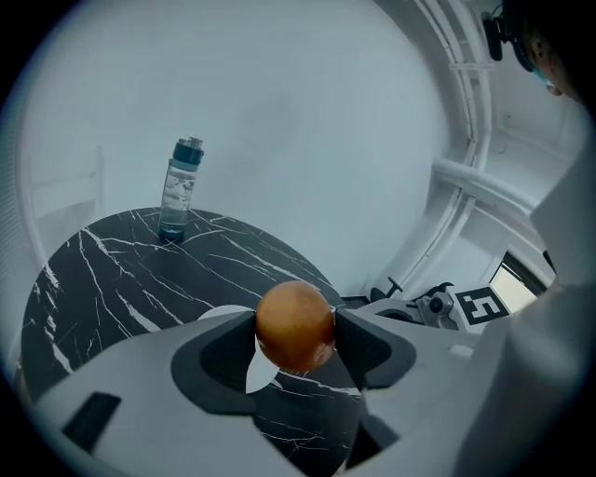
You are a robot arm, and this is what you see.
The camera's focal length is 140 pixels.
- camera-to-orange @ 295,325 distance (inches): 3.6
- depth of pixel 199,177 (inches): 21.0
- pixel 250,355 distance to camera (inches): 3.6
